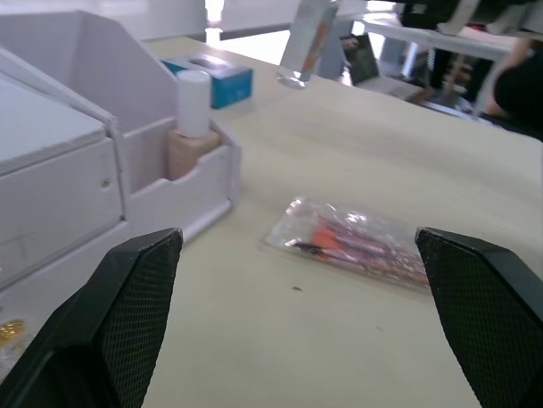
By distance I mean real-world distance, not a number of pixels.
How far off is the point at (456, 274) from the point at (335, 212)? No need to be exact. Reply in plain English. Answer: They're about 26 cm apart.
Work out which of the point at (333, 278) and the point at (456, 274) is closer to the camera. Reply in plain English. Answer: The point at (456, 274) is the nearer one.
From the camera's viewpoint, is the point at (210, 191) closer in than the point at (335, 212)? Yes or no? Answer: yes
Need the farther of the point at (20, 204) and the point at (345, 240) from the camera. Reply in plain English. Answer: The point at (345, 240) is the farther one.
How far away from the viewer does the point at (201, 90) sit? No need to be exact. Reply in plain English. Answer: The camera is 25 cm from the point at (201, 90).
Judging from the image, how far is the point at (20, 204) from the point at (210, 191)? No need to be exact. Reply in plain English. Answer: Roughly 15 cm in a straight line.
